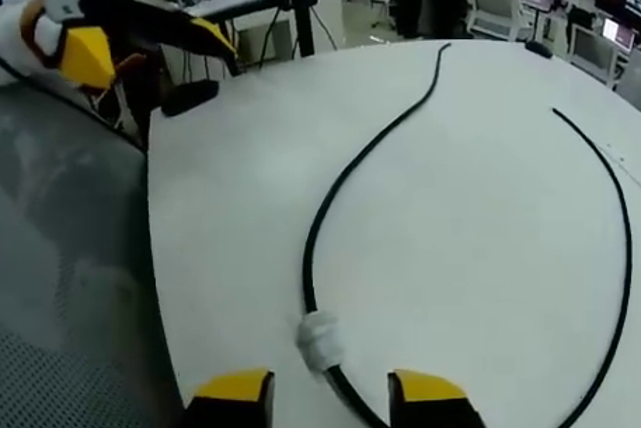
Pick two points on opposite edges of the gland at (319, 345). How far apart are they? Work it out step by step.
Actual size ≈ 3.5 cm
Opposite edges: (311, 313), (326, 374)
Apparent size = sqrt((326 - 311)^2 + (374 - 313)^2) = 63 px
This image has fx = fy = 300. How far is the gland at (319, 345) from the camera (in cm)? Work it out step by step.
Depth = focal length * actual size / apparent size = 300 * 3.5 / 63 = 16.7 cm
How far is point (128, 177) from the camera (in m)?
0.270
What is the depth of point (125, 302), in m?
0.187
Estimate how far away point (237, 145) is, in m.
0.304
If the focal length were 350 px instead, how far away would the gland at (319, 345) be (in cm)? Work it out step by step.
Depth = focal length * actual size / apparent size = 350 * 3.5 / 63 = 19.4 cm
